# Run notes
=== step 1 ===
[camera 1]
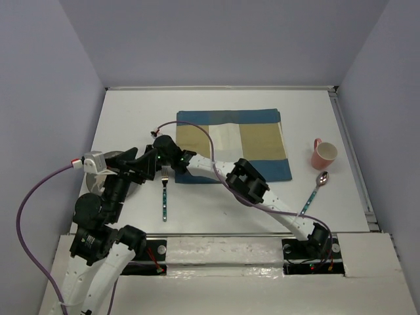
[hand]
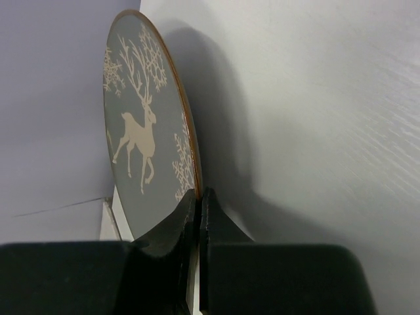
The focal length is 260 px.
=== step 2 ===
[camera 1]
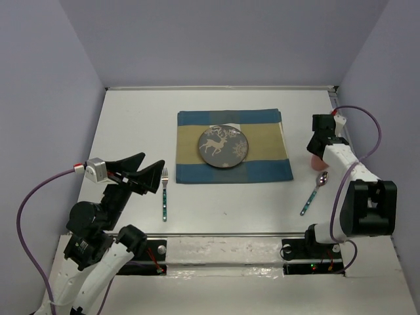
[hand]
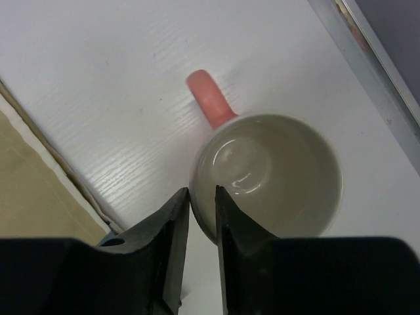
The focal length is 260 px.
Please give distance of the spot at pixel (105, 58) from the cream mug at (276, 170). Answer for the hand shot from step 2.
17.1 centimeters.
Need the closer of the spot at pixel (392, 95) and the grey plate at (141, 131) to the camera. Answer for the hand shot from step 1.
The spot at pixel (392, 95).
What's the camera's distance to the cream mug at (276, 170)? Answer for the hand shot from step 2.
18.4 centimeters.
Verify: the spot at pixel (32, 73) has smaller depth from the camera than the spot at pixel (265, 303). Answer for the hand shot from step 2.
No.
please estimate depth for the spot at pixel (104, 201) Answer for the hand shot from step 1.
46.4 centimeters.
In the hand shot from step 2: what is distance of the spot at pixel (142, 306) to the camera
6.4 centimeters.
